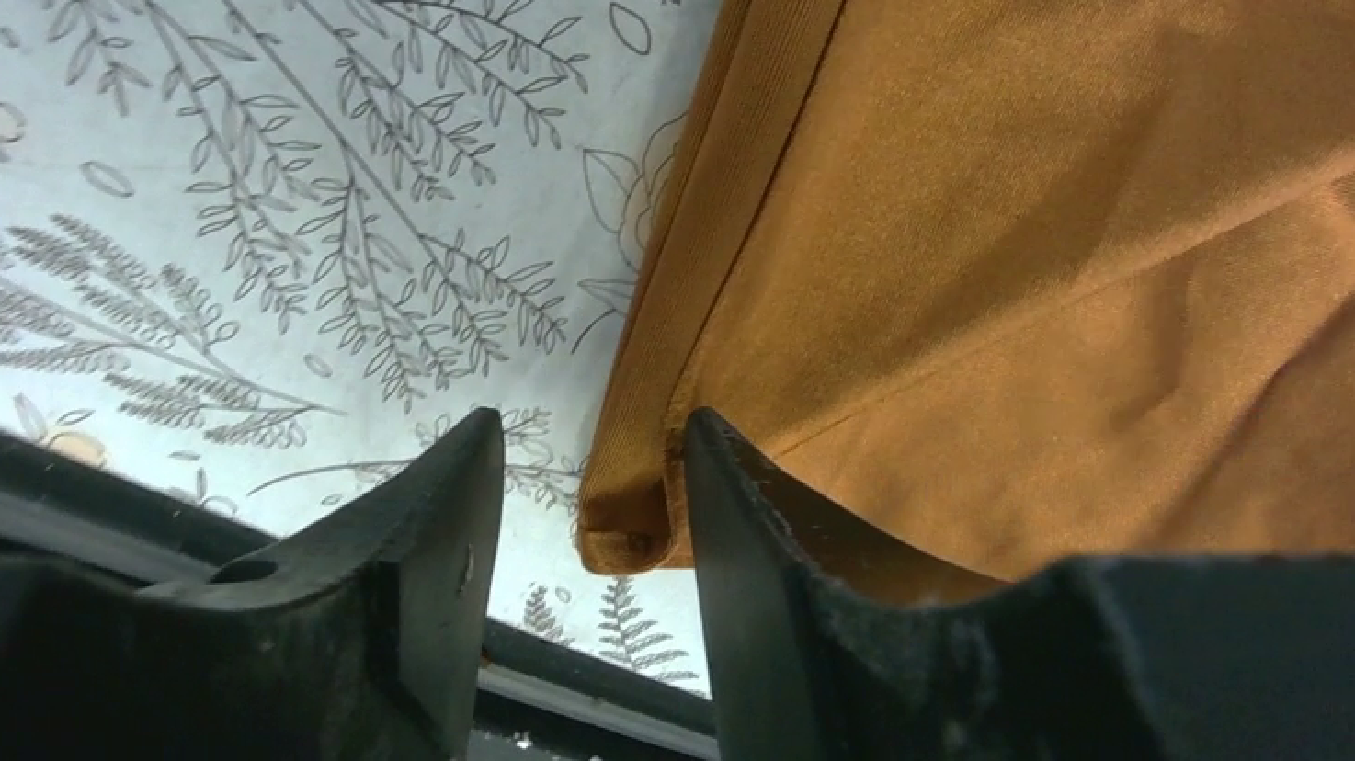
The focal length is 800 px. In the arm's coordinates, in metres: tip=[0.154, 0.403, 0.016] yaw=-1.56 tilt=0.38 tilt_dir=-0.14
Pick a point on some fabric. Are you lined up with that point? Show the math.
Fabric: pixel (1004, 272)
Going straight down, the gripper lands at: (592, 418)
Error right in the image ≈ 0.074 m
Error up in the image ≈ 0.027 m
Image right, in the arm's axes = (cos(yaw), sin(yaw)) = (cos(-1.56), sin(-1.56)) = (0.011, -1.000)
Image up, in the arm's axes = (-sin(yaw), cos(yaw)) = (1.000, 0.011)
Move = error right * image right + error up * image up = 0.074 * (0.011, -1.000) + 0.027 * (1.000, 0.011) = (0.028, -0.074) m
Goal = tip + move = (0.154, 0.403) + (0.028, -0.074) = (0.182, 0.329) m
Length of the move = sqrt(0.028^2 + (-0.074)^2) = 0.079 m
Lined up (within 0.02 m)? 0.079 >= 0.02, so no
